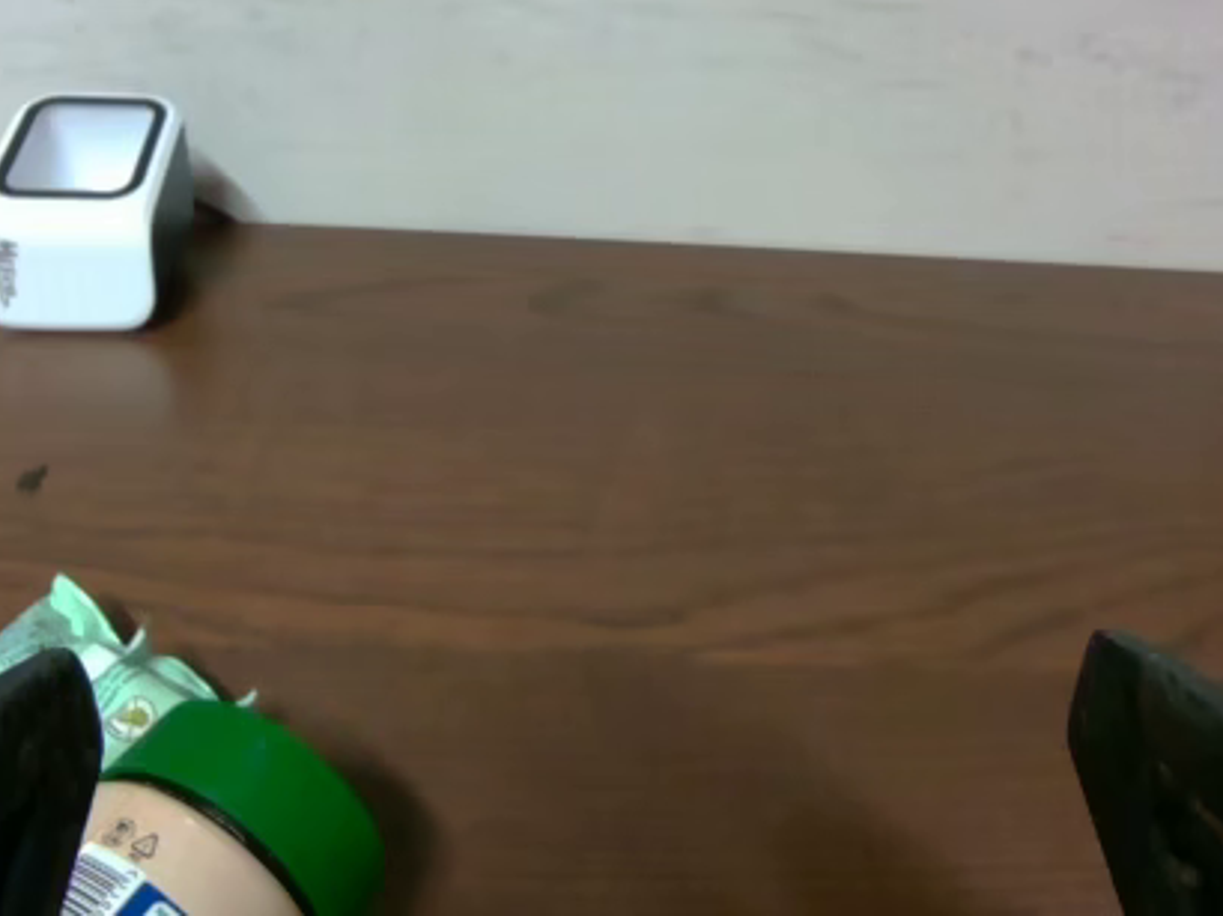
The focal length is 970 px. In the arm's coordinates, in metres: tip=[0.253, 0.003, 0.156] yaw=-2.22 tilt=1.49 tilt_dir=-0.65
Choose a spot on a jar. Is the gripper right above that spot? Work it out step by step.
Jar: pixel (228, 824)
Where the gripper would land: below the image
Error right in the image ≈ -0.065 m
Error up in the image ≈ 0.060 m
Image right, in the arm's axes = (cos(yaw), sin(yaw)) = (cos(-2.22), sin(-2.22)) = (-0.605, -0.797)
Image up, in the arm's axes = (-sin(yaw), cos(yaw)) = (0.797, -0.605)
Move = error right * image right + error up * image up = -0.065 * (-0.605, -0.797) + 0.060 * (0.797, -0.605) = (0.087, 0.016) m
Target = tip + move = (0.253, 0.003) + (0.087, 0.016) = (0.340, 0.019) m
Distance to move = sqrt(0.087^2 + 0.016^2) = 0.088 m
Lined up (within 0.02 m)? 0.088 >= 0.02, so no
